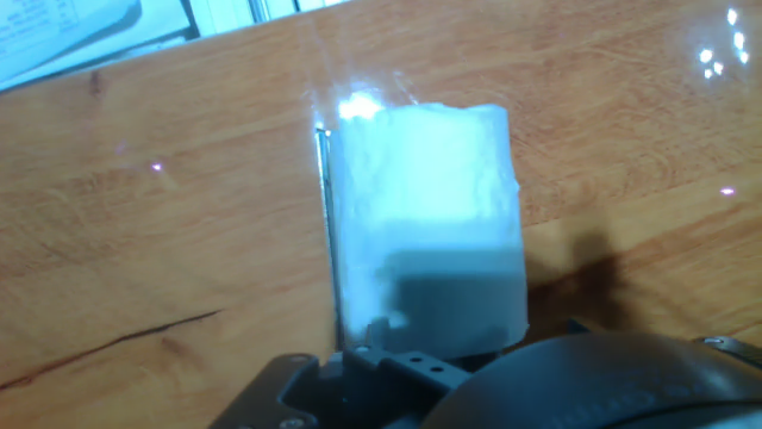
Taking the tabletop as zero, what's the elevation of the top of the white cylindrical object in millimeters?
Its top is 113 millimetres up.

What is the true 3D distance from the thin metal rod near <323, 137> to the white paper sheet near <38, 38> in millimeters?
I get 179 millimetres.

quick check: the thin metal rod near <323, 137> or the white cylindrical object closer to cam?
The white cylindrical object.

